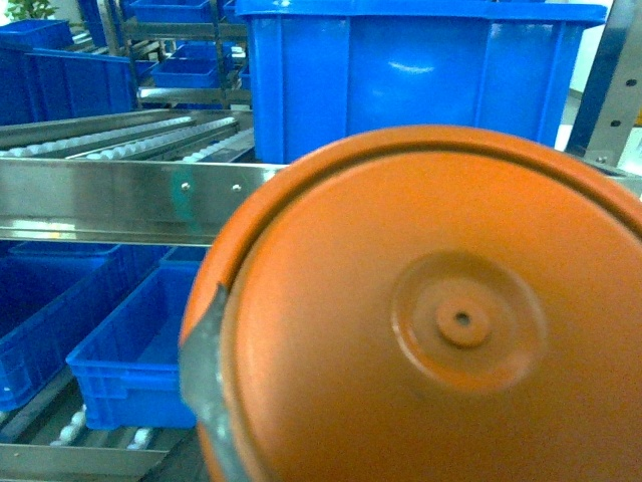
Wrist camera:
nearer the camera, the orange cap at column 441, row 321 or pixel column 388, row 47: the orange cap at column 441, row 321
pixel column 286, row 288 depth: 3.1 inches
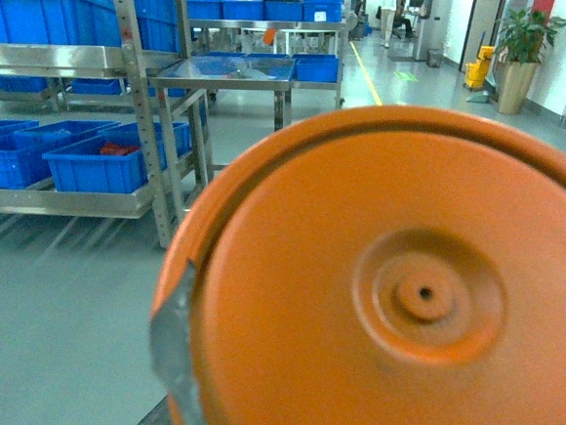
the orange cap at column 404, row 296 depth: 3.2 inches
